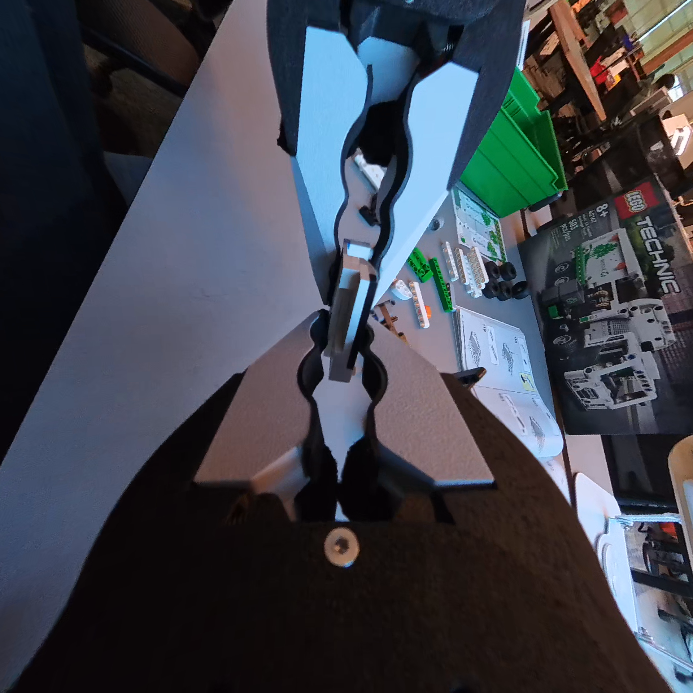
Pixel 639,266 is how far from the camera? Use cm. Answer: About 41.5 centimeters.
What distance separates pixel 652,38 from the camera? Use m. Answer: Maybe 4.245 meters.
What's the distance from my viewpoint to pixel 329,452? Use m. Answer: That's 0.219 meters.
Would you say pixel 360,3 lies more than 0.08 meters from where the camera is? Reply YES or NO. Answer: YES
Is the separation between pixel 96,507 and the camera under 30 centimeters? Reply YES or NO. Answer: YES
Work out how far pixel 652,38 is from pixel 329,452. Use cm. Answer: They're about 756.8 centimeters apart.
